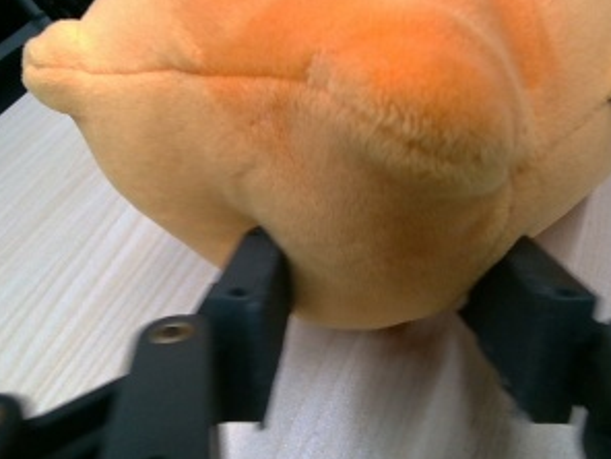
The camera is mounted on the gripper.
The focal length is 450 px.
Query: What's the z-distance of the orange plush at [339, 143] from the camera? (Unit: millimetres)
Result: Maybe 66 millimetres.
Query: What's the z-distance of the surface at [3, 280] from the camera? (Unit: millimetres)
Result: Maybe 223 millimetres.
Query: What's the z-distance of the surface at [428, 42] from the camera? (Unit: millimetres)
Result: Maybe 62 millimetres.
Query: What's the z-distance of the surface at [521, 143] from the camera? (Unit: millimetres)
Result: Maybe 68 millimetres.
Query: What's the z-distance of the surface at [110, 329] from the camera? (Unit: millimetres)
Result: Maybe 172 millimetres.
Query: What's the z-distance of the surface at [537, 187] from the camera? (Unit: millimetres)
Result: Maybe 74 millimetres.
